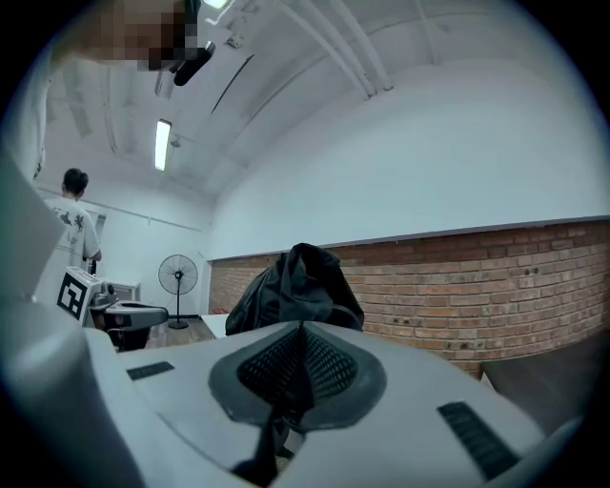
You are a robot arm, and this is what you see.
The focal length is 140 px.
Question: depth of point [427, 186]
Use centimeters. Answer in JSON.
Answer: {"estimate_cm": 60.6}

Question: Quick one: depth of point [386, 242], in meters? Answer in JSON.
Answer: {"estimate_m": 0.801}

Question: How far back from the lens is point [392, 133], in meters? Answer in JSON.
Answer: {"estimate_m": 0.755}

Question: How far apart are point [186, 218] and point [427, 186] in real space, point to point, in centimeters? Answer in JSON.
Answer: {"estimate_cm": 402.8}

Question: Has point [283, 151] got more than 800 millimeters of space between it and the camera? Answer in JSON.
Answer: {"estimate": true}

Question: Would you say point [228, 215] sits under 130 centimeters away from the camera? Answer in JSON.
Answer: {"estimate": false}

